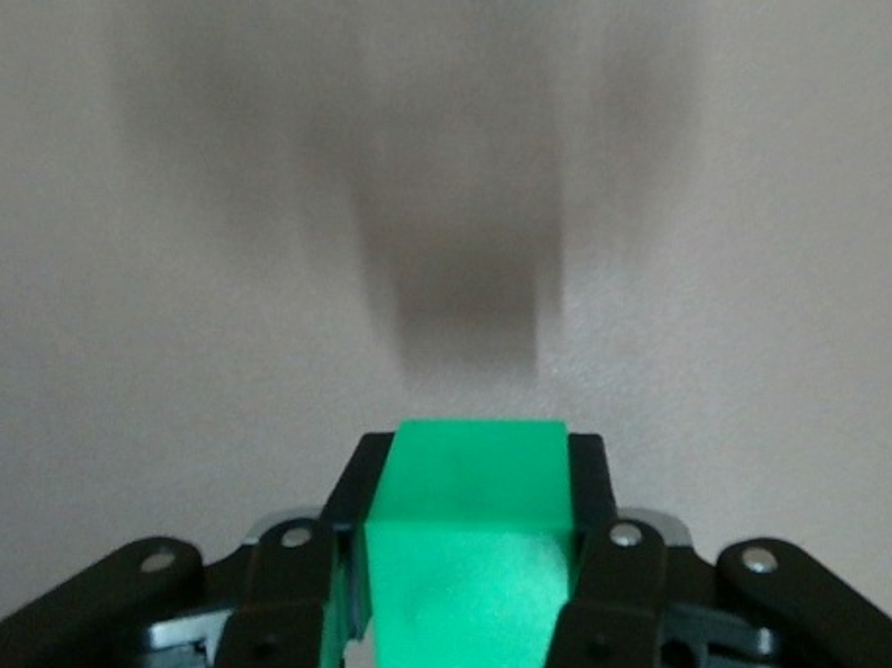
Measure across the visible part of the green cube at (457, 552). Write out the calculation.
Physical size: about 3.2 cm
Edge pixels: (365, 552), (571, 552)
Size in pixels = 571 - 365 = 206 px
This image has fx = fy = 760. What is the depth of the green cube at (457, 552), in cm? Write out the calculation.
Depth = focal length * physical size / size in pixels = 760 * 3.2 / 206 = 11.8 cm
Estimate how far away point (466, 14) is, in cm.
17.9
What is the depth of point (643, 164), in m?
0.19
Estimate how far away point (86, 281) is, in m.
0.19
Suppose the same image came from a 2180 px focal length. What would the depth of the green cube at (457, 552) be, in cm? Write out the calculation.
Depth = focal length * physical size / size in pixels = 2180 * 3.2 / 206 = 33.9 cm
